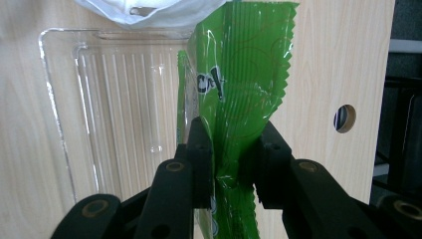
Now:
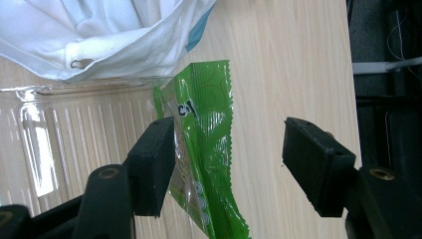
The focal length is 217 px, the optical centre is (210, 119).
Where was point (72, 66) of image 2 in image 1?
[131, 12]
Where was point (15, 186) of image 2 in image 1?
[71, 118]
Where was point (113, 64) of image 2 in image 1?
[170, 14]
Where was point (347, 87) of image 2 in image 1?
[379, 62]
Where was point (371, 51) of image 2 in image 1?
[413, 27]
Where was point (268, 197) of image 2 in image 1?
hidden
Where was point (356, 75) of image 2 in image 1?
[390, 53]
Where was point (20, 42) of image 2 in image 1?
out of view
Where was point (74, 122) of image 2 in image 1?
[119, 68]
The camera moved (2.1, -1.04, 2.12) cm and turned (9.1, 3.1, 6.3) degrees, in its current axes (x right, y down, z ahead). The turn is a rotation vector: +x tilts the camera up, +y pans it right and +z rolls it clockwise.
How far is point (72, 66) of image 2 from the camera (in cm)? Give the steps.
Same point in image 1: (131, 12)
Lens distortion: small
With the camera's turn undone = (131, 12) rotated by (-9.1, -3.1, -6.3) degrees = (113, 60)
Shift in x = 113 − 72 = 41 px
Pixels from centre = 113 − 210 = -97 px
Depth = (focal length × move right − pixels from centre × move ahead) / shift = (217 × 2.1 − (-97) × 2.12) / 41 = (455.7 − (-205.64)) / 41 = 661.34 / 41 = 16.1 cm
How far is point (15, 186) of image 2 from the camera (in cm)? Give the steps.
Same point in image 1: (71, 118)
Lens distortion: small
With the camera's turn undone = (71, 118) rotated by (-9.1, -3.1, -6.3) degrees = (54, 170)
Shift in x = 54 − 15 = 39 px
Pixels from centre = 54 − 210 = -156 px
Depth = (focal length × move right − pixels from centre × move ahead) / shift = (217 × 2.1 − (-156) × 2.12) / 39 = (455.7 − (-330.72)) / 39 = 786.42 / 39 = 20.2 cm
